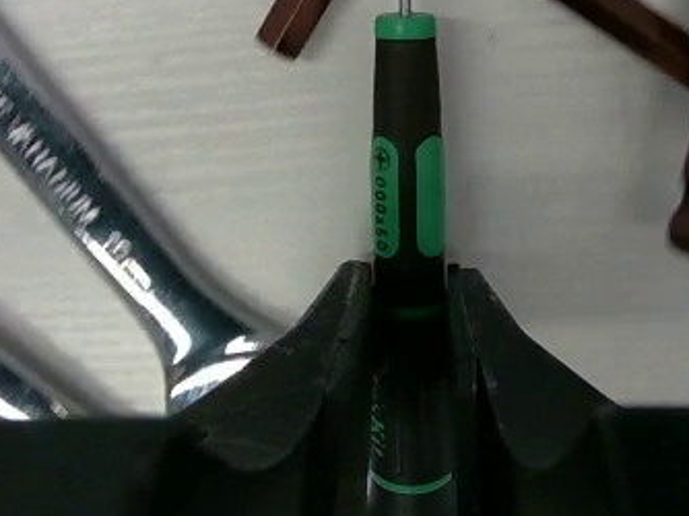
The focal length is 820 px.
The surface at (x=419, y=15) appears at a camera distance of 4.9 inches.
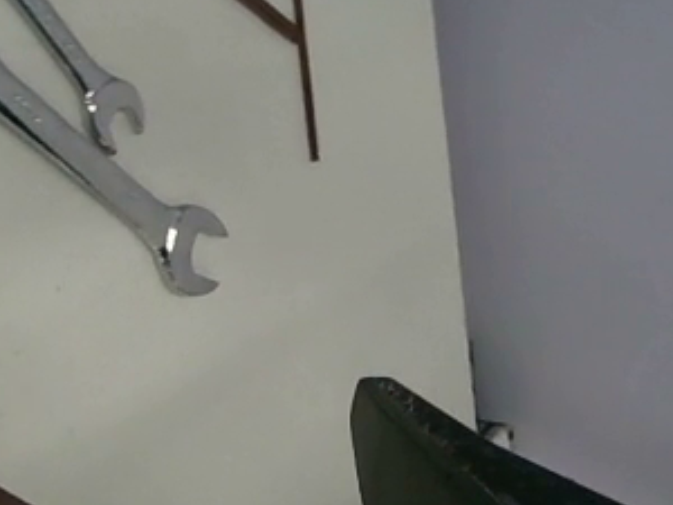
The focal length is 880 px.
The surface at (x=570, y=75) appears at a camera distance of 27.2 inches.
